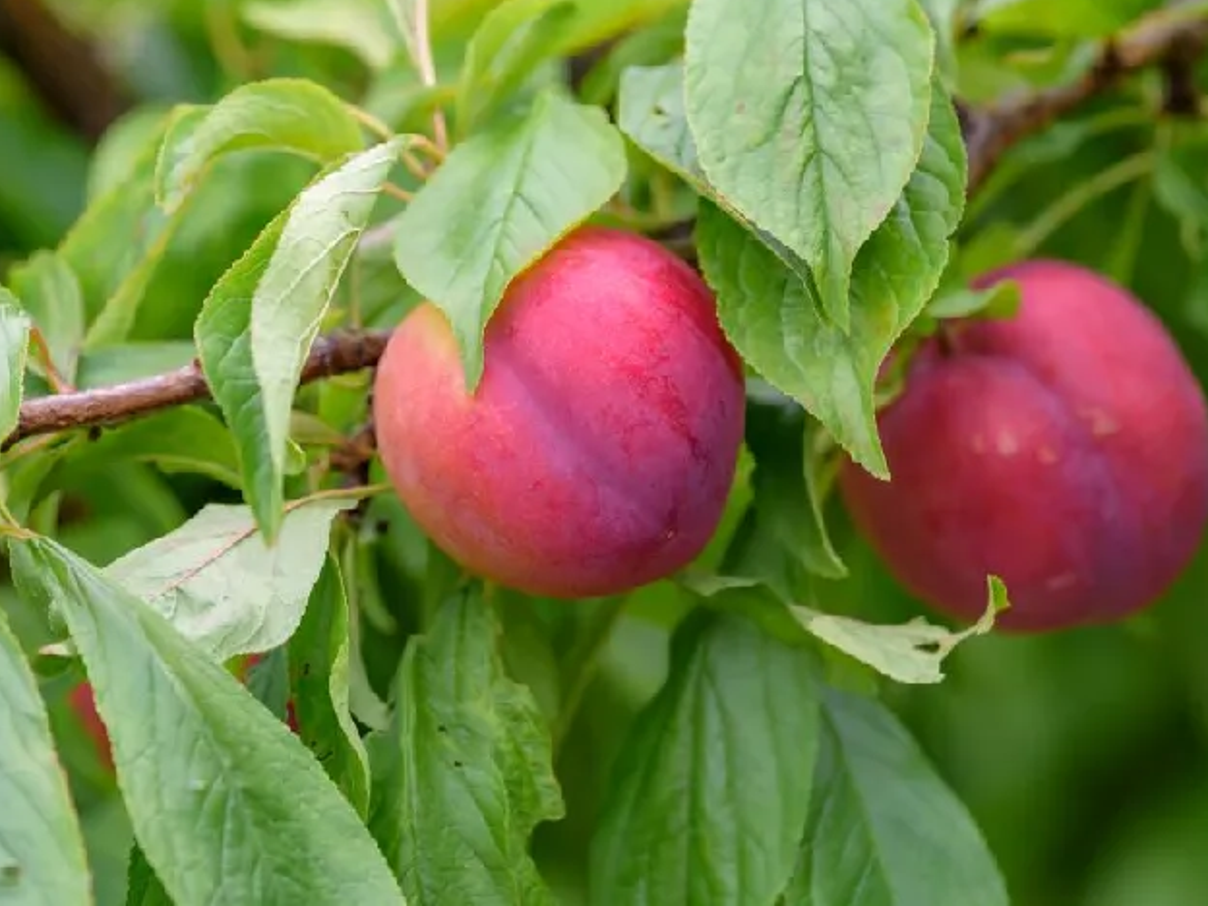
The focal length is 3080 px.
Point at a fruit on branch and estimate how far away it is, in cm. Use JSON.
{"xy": [1042, 457], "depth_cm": 45.7}
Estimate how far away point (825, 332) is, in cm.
40.4
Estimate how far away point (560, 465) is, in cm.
41.1
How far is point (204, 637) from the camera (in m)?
0.399
